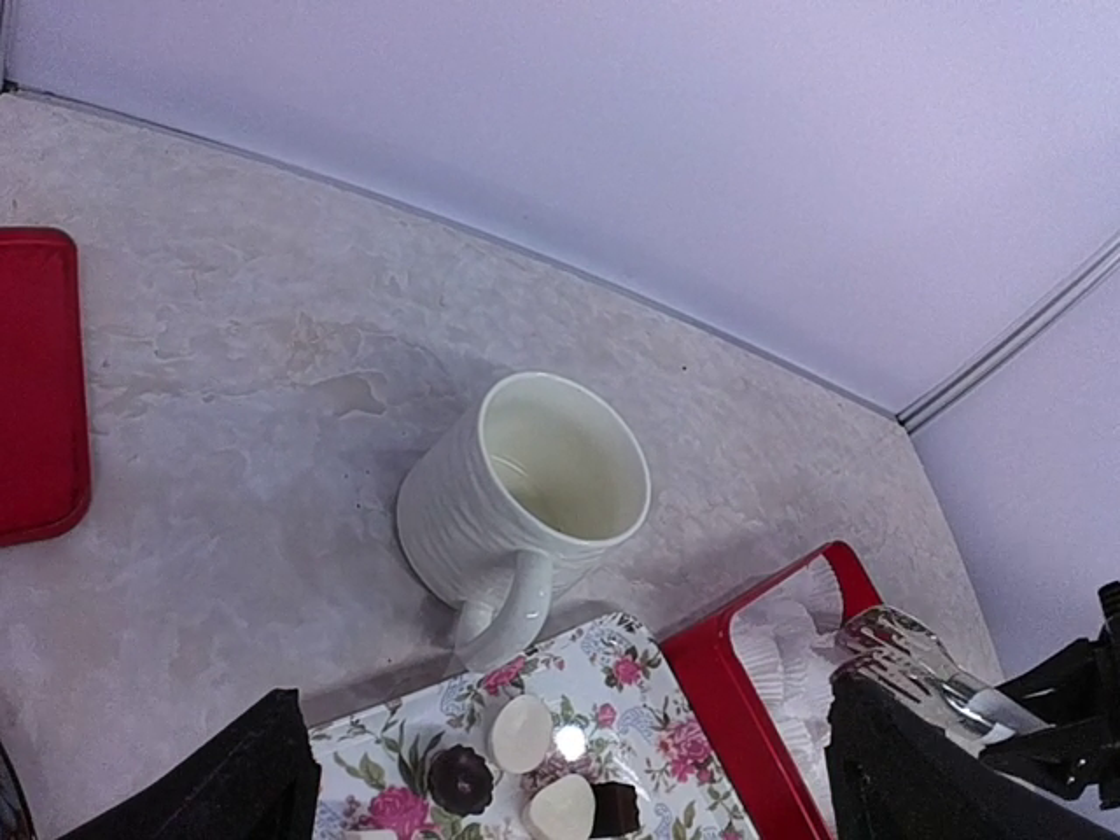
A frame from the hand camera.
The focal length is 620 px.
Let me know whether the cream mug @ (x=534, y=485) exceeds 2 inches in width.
yes

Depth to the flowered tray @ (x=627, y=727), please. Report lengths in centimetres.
29.6 centimetres

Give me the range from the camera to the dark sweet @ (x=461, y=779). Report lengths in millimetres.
219 millimetres

